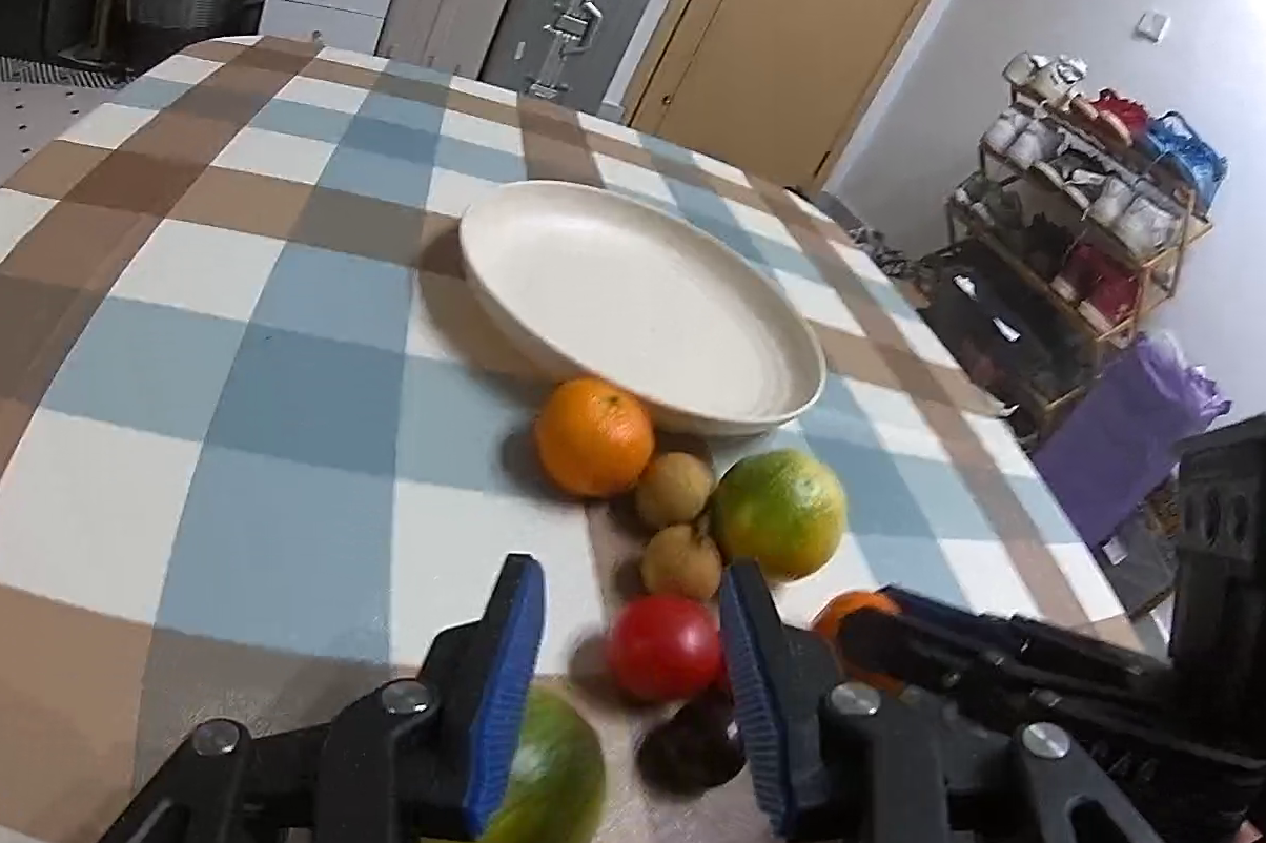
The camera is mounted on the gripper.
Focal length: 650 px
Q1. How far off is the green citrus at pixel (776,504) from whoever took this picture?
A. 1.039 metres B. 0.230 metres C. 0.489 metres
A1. B. 0.230 metres

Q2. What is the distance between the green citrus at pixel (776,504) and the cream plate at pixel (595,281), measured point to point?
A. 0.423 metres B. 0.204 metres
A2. B. 0.204 metres

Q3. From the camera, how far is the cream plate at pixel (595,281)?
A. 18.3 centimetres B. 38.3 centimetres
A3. B. 38.3 centimetres

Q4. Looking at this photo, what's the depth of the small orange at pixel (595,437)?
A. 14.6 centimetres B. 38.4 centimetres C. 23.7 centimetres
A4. C. 23.7 centimetres

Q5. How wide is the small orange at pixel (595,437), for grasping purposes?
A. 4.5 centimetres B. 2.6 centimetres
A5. A. 4.5 centimetres

